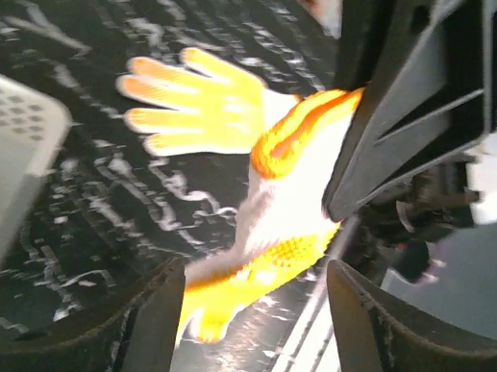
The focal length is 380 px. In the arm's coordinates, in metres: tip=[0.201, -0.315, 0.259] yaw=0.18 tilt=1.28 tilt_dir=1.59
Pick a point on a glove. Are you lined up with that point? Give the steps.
Glove: pixel (220, 107)
Going straight down, the gripper lands at: (239, 275)
Error right in the image ~ 0.068 m, after correcting for the viewing angle (in raw pixels, the point is left of the landing spot)
Error up in the image ~ 0.261 m
Image right, in the arm's axes = (cos(yaw), sin(yaw)) = (cos(0.18), sin(0.18)) = (0.984, 0.179)
Image up, in the arm's axes = (-sin(yaw), cos(yaw)) = (-0.179, 0.984)
Move = error right * image right + error up * image up = 0.068 * (0.984, 0.179) + 0.261 * (-0.179, 0.984) = (0.020, 0.269) m
Target = tip + move = (0.201, -0.315) + (0.020, 0.269) = (0.221, -0.046) m
Distance to move = sqrt(0.020**2 + 0.269**2) = 0.270 m
Lined up (within 0.02 m)? 0.270 >= 0.02, so no
